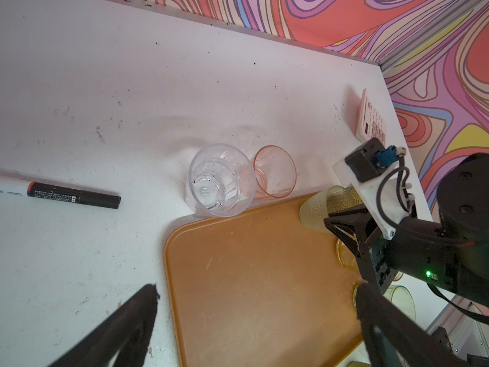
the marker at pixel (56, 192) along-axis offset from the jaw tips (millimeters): 137
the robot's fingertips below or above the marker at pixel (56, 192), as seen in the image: below
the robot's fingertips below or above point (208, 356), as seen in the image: above
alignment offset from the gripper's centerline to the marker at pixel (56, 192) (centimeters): left by 21.6 and down by 2.3
